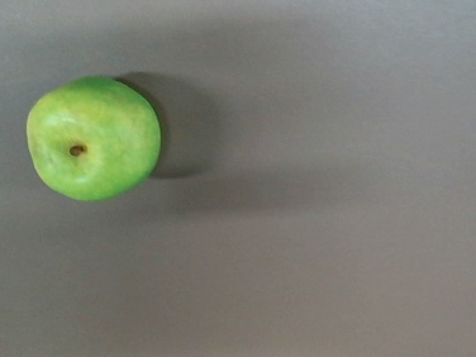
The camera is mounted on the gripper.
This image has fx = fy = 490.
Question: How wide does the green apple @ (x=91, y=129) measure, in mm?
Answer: about 82 millimeters

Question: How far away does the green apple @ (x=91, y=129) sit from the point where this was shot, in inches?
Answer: about 11.6 inches

